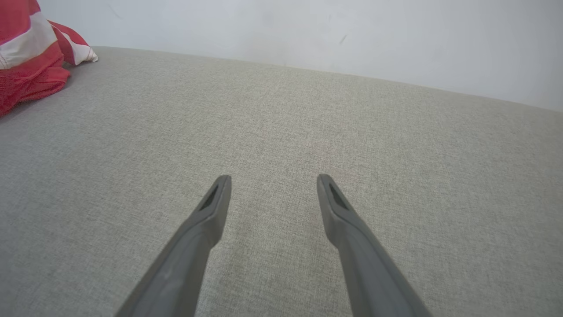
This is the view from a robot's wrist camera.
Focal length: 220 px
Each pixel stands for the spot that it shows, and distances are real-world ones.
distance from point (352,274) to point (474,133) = 247 mm
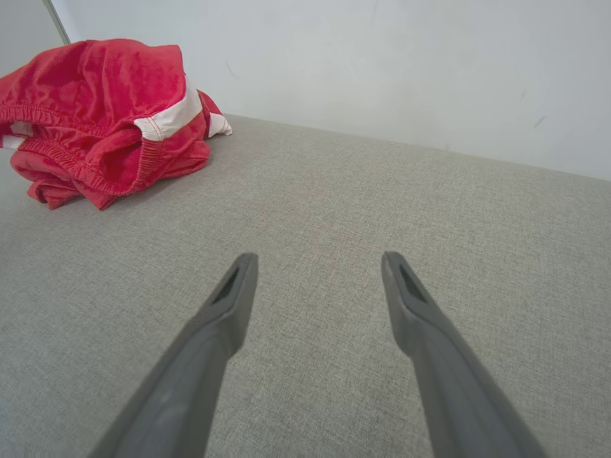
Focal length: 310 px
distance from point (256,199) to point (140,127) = 117 mm
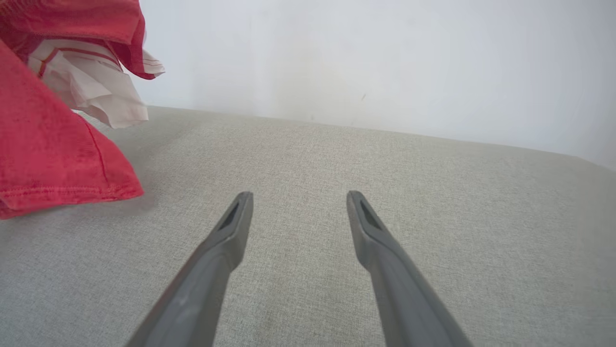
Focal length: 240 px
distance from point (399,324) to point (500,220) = 264 mm
